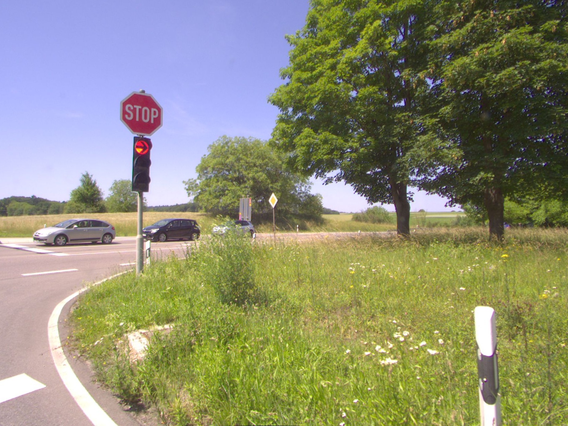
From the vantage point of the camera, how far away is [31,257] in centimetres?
1301

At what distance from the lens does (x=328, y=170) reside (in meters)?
16.6

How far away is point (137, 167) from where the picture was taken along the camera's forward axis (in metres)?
7.27

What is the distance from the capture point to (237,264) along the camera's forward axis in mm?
5215

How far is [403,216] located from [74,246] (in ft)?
54.1

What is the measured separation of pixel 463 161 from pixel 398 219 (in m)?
5.02

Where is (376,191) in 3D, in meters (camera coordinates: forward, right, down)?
(15.80, 4.10, -0.91)

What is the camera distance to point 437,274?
6.29 m

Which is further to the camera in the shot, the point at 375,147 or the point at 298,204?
the point at 298,204

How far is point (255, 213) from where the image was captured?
160 ft

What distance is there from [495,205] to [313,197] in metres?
46.3

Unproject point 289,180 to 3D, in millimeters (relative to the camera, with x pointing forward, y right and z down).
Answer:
(57873, 894, -5204)

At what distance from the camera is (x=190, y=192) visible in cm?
5098

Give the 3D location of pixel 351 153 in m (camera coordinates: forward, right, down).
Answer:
(13.60, 2.59, -2.20)

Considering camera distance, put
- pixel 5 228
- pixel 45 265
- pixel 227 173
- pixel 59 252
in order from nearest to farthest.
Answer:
pixel 45 265, pixel 59 252, pixel 5 228, pixel 227 173

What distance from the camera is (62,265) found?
11.4 meters

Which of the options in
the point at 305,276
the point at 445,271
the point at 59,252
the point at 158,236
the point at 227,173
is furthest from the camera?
the point at 227,173

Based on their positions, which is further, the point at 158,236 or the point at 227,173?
the point at 227,173

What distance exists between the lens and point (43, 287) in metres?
7.79

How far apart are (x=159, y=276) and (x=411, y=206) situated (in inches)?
480

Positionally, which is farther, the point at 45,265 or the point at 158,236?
the point at 158,236

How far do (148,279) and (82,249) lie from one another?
12639 mm

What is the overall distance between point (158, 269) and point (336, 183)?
8.51 m
